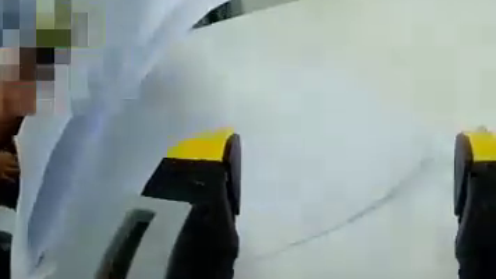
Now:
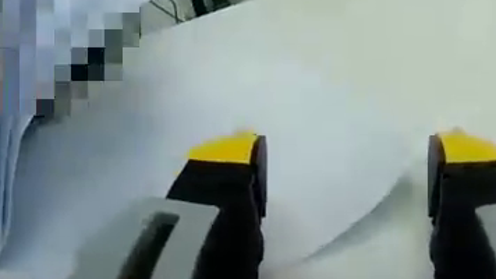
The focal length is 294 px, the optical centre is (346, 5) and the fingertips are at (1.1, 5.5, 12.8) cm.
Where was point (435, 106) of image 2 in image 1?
[437, 112]
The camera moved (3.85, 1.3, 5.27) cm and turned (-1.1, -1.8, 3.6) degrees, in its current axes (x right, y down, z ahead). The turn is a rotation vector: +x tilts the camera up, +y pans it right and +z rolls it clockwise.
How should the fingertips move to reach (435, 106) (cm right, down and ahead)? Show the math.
Same point in image 1: (437, 112)
Lens distortion: too large to triangulate
Depth ≈ 16.1 cm
Right of the camera ≈ 5.2 cm
Down from the camera ≈ 6.0 cm
From the fingertips = (right, down, depth) - fingertips = (5.2, 6.0, 16.1) - (1.1, 5.5, 12.8) = (4.1, 0.5, 3.3) cm
Is that point where the fingertips would close? no
